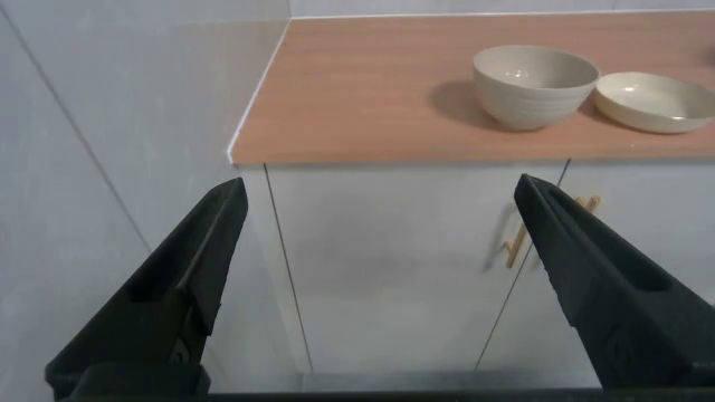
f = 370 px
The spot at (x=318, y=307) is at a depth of 67cm.
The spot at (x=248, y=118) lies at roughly 47cm from the camera.
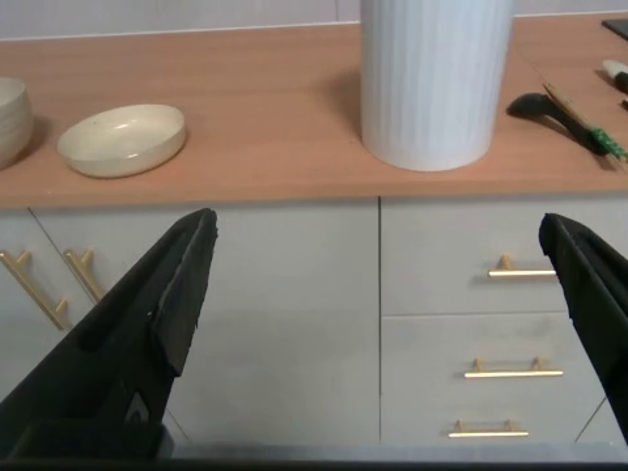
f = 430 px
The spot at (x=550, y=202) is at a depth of 43cm.
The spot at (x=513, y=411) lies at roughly 75cm from the camera.
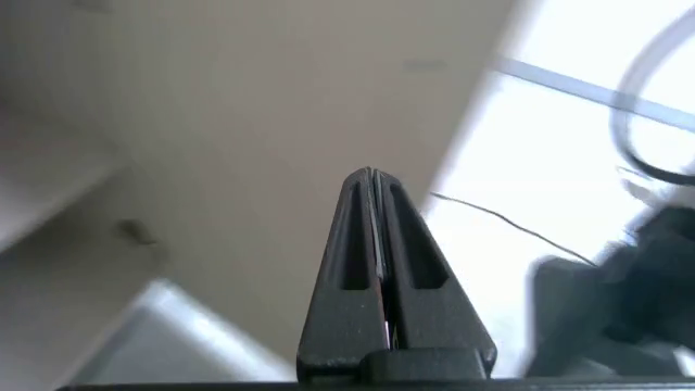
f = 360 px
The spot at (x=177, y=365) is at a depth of 70cm.
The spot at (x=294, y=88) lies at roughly 37cm from the camera.
